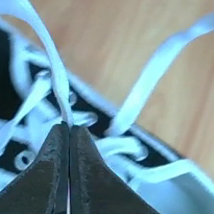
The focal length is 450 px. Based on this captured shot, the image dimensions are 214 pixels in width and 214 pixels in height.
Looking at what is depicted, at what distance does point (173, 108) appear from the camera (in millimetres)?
353

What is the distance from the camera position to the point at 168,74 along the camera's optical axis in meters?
0.35

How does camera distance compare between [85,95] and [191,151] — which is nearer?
[85,95]

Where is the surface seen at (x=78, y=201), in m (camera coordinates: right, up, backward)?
(-0.006, -0.018, -0.086)

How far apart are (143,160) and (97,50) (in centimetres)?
11.2

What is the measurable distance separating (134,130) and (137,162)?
18 mm

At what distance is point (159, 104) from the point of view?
344mm

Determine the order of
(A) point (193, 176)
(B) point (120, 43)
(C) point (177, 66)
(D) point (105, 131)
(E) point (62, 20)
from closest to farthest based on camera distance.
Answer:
(D) point (105, 131) < (A) point (193, 176) < (E) point (62, 20) < (B) point (120, 43) < (C) point (177, 66)

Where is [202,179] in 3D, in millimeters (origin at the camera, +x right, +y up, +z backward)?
(51, -39, -252)

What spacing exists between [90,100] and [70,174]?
0.435 feet

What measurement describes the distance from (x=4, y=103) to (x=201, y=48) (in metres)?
0.21

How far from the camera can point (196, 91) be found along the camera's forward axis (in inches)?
14.57

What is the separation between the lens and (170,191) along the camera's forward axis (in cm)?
28.7

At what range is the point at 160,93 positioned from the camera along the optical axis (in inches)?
13.58

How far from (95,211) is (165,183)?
0.21 m

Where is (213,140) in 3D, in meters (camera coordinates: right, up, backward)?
(0.086, -0.027, -0.377)

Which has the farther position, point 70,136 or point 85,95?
point 85,95

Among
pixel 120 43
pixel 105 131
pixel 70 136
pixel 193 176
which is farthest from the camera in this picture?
pixel 120 43

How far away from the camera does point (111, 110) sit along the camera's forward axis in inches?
9.30

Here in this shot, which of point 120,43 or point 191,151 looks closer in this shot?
point 120,43

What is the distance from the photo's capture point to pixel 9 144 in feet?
0.70

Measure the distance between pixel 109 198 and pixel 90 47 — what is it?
229 millimetres

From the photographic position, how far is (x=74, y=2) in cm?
30.4
